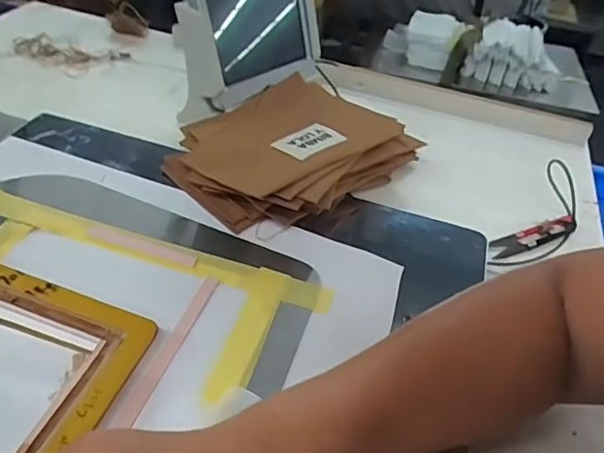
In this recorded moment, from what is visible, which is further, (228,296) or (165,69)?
(165,69)

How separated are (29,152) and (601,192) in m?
0.674

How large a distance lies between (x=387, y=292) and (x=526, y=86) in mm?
1359

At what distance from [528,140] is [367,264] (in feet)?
1.080

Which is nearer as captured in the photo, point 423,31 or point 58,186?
point 58,186

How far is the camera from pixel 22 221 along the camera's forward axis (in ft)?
1.402

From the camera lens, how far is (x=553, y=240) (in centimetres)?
50.1

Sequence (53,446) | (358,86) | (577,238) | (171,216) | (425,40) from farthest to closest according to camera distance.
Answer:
1. (425,40)
2. (358,86)
3. (577,238)
4. (171,216)
5. (53,446)

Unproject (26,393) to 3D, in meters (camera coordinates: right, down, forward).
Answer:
(-0.167, 0.101, 0.326)

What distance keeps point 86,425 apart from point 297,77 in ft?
1.400

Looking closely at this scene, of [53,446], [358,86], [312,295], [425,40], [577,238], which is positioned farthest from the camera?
[425,40]

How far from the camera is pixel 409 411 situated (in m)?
0.277

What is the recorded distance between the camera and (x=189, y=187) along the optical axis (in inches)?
18.53

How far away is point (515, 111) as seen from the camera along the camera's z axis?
66.7cm

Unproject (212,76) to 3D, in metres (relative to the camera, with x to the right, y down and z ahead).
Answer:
(-0.089, -0.149, 0.534)

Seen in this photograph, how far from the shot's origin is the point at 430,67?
1.619 metres

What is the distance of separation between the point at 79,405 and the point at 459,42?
4.681ft

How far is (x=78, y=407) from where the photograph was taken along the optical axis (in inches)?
11.80

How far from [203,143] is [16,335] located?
22.5cm

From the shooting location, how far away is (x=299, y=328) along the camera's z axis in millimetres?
387

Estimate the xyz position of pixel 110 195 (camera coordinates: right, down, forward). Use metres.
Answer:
(-0.166, -0.027, 0.467)

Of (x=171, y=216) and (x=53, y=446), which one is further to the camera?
(x=171, y=216)

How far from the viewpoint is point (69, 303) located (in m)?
0.350
